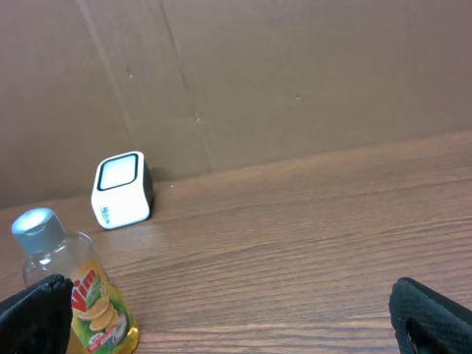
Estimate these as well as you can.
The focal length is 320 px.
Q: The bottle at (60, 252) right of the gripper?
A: no
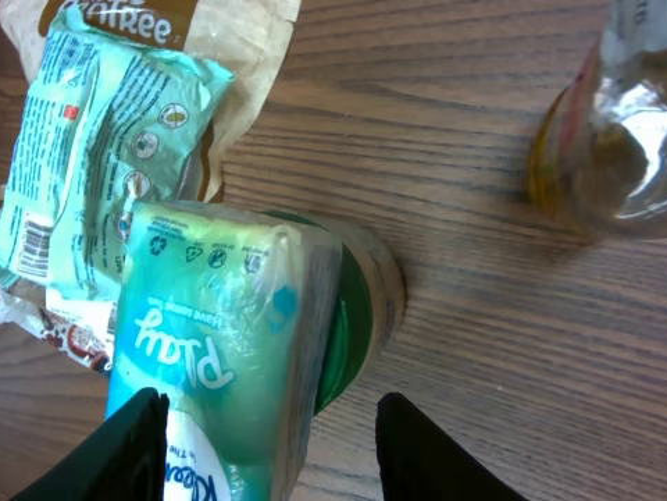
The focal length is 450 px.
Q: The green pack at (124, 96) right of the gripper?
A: no
